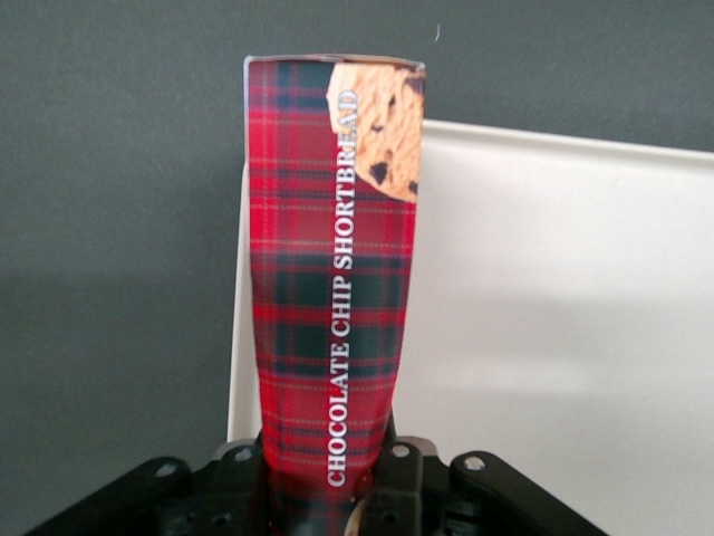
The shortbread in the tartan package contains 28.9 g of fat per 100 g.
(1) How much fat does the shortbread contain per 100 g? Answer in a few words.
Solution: 28.9 g
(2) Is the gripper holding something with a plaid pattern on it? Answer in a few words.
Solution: Yes, it is.
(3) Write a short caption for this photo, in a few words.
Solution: Gripper holding a chocolate chip shortbread box
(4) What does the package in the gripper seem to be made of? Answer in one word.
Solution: Cardboard
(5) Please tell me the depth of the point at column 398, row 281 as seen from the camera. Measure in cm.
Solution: 9.8 centimetres.
